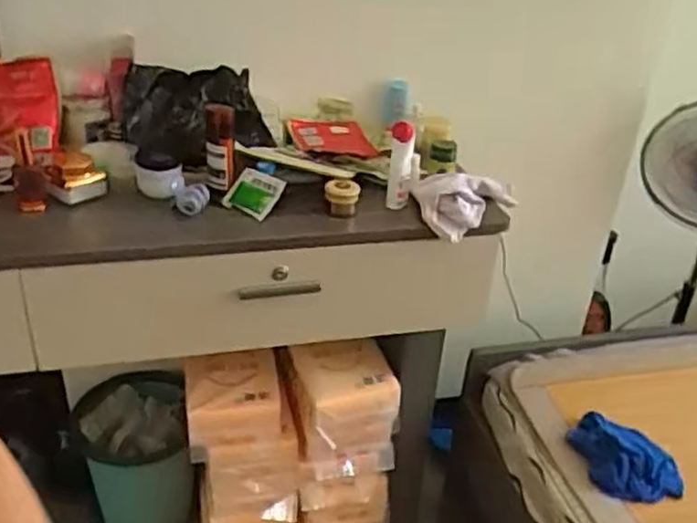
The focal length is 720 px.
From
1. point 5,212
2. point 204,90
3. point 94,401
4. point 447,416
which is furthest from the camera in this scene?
point 447,416

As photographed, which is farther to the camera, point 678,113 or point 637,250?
point 637,250

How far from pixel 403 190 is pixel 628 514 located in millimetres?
613

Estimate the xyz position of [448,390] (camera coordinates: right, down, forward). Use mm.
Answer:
(242, 313, 1753)

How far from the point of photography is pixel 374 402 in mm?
1251

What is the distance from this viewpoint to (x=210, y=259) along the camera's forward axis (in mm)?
993

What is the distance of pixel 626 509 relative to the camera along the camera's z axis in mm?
1129

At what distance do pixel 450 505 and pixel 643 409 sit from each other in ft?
2.114

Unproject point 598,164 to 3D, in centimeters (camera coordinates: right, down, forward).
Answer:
(52.3, -20.2, 150.6)

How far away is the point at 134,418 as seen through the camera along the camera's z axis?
142.1cm

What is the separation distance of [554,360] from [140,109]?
2.914 ft

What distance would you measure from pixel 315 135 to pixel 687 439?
2.876 ft

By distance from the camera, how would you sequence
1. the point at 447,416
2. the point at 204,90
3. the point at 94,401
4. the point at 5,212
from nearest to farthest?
the point at 5,212 < the point at 204,90 < the point at 94,401 < the point at 447,416

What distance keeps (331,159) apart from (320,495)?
0.613 metres

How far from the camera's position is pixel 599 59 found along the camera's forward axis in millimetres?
1258

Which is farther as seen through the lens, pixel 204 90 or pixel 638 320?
pixel 638 320

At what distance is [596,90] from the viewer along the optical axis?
4.281 feet

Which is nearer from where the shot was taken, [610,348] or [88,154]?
[88,154]

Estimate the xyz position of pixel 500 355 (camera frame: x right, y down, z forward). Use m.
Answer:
(0.292, 0.181, 1.387)

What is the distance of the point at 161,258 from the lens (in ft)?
3.217

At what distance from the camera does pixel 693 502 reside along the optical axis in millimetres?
1185

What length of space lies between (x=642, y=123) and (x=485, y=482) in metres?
0.928

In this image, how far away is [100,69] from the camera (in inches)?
43.92
